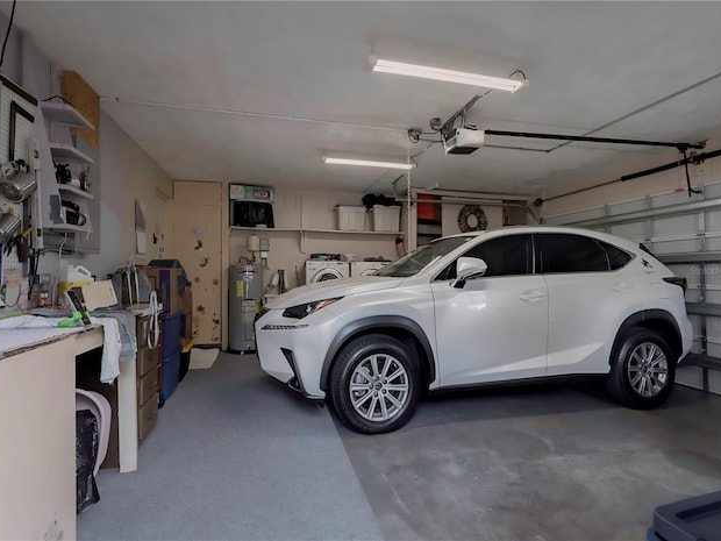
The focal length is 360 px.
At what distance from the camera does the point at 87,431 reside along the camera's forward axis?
6.14 ft

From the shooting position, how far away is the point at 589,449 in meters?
2.46

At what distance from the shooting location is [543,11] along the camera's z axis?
2.06 meters

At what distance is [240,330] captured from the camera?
5683mm

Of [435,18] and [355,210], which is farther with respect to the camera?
[355,210]

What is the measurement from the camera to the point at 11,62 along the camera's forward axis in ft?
7.10

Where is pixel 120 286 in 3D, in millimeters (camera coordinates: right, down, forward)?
(-2195, 149, 3289)

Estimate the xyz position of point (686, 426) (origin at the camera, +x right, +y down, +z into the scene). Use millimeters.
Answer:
(2642, 1261, 2895)

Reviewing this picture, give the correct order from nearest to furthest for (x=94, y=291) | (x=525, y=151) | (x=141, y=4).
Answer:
(x=141, y=4) < (x=94, y=291) < (x=525, y=151)

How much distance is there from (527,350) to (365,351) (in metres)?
1.36

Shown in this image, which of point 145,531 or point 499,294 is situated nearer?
point 145,531

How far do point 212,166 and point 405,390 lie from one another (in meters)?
4.16

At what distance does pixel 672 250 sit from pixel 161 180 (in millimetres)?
6713

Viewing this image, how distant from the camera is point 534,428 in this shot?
2.81 meters

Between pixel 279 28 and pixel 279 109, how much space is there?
111 cm

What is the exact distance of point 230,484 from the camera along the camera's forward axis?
203cm

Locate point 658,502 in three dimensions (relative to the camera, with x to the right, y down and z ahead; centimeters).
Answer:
(156, 121, 187)

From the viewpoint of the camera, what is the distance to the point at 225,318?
6032mm

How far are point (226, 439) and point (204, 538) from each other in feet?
3.35

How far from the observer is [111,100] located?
122 inches

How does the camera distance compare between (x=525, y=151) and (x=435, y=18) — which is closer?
(x=435, y=18)

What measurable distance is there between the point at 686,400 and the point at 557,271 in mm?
2057

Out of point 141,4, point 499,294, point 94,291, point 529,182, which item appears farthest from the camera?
point 529,182
